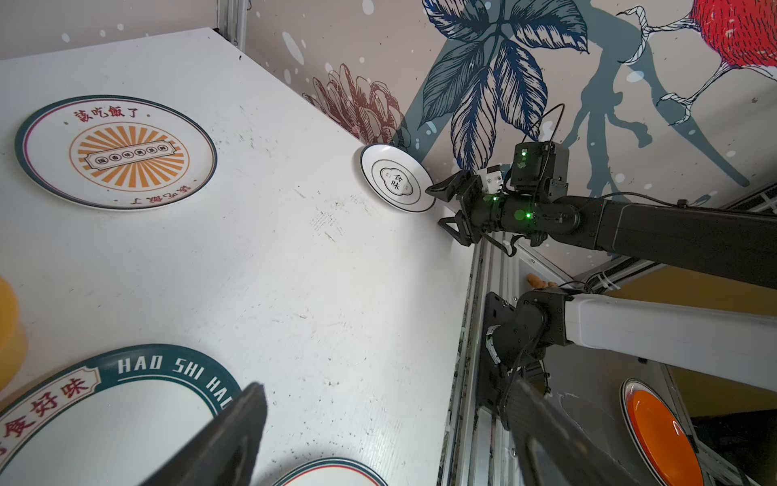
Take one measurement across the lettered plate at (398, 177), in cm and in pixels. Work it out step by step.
Actual size ~ 18.2 cm
Opposite edges: (363, 149), (431, 206)
Size in pixels = sqrt((431 - 363)**2 + (206 - 149)**2) = 89 px
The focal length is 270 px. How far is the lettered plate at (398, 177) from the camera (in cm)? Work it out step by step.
Depth = focal length * actual size / size in pixels = 270 * 18.2 / 89 = 55.2 cm
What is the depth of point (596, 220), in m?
0.314
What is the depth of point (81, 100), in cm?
34.0
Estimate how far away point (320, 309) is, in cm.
36.0
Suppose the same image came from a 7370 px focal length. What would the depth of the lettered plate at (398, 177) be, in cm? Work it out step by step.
Depth = focal length * actual size / size in pixels = 7370 * 18.2 / 89 = 1507.1 cm
